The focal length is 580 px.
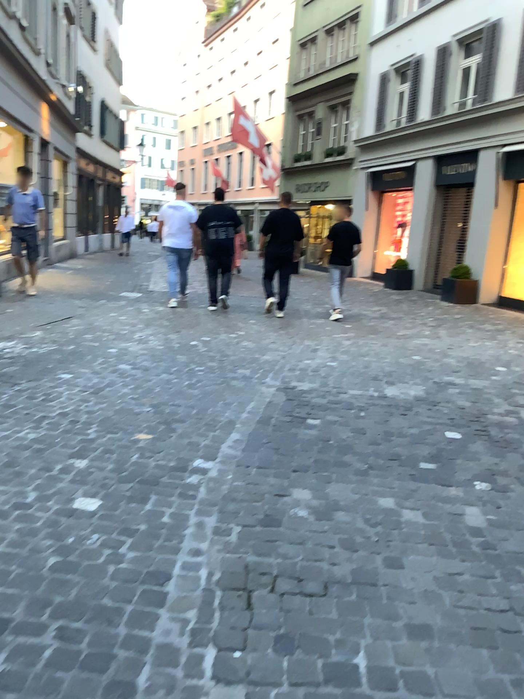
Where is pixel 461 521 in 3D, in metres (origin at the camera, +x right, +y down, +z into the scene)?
(0.90, 0.81, 2.62)

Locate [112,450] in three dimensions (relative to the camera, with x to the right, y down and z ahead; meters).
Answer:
(-0.81, 0.59, 3.17)

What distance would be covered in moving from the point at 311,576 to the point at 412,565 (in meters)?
0.41

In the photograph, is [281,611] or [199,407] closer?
[281,611]

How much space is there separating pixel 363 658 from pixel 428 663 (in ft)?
0.63

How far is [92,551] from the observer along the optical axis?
2.20 meters

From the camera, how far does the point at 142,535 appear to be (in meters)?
2.35

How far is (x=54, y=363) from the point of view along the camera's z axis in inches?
189

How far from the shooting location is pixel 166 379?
468 cm

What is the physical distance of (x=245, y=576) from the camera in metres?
2.13

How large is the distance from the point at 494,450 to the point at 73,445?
97.3 inches

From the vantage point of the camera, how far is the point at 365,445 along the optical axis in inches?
139

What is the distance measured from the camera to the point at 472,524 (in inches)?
102

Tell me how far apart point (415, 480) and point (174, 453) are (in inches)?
51.2

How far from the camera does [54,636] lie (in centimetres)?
174

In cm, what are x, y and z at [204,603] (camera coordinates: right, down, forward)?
(-19, 88, 196)

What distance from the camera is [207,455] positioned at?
3223 millimetres

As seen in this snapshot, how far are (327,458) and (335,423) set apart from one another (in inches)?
25.0

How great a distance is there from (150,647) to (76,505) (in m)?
0.95
